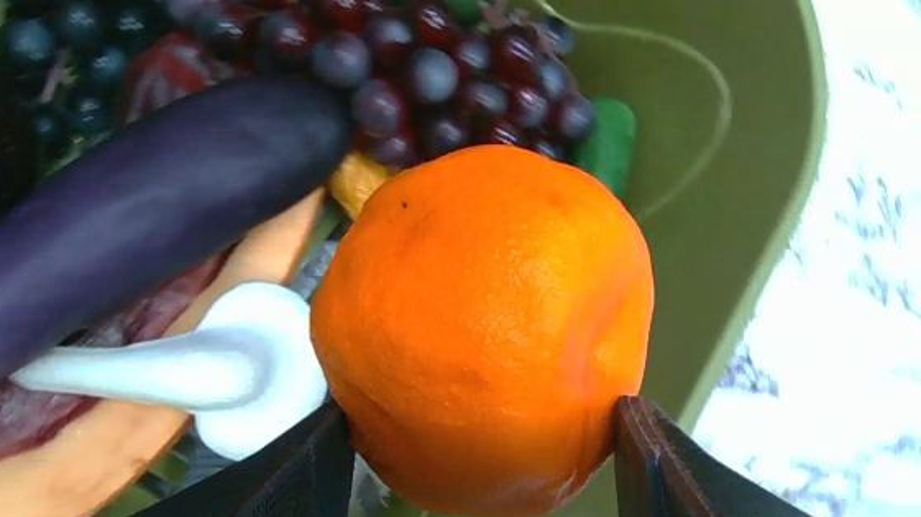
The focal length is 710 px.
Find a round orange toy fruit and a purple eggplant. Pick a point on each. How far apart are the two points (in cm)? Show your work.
Round orange toy fruit: at (481, 306), depth ≈ 11.5 cm
Purple eggplant: at (220, 160), depth ≈ 23.0 cm
Difference in the image plane ≈ 10.4 cm
Depth difference = 23.0 - 11.5 = 11.5 cm
Total distance = √(difference in the image plane² + depth difference²) = √(10.4² + 11.5²) = 15.5 cm
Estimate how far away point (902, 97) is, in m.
0.535
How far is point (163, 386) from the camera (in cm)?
23.1
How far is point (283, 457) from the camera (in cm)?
10.6
